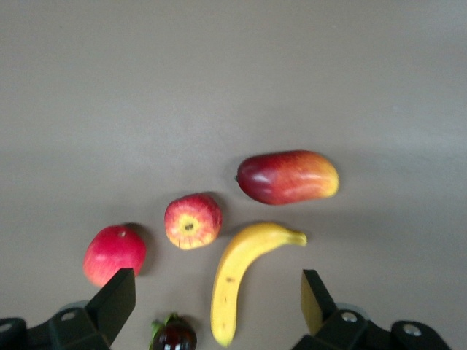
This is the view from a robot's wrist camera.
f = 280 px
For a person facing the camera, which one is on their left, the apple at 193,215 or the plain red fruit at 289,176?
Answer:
the plain red fruit
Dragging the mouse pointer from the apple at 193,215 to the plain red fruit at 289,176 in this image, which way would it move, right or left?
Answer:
right
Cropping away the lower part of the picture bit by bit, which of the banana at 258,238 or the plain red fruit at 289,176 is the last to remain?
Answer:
the plain red fruit
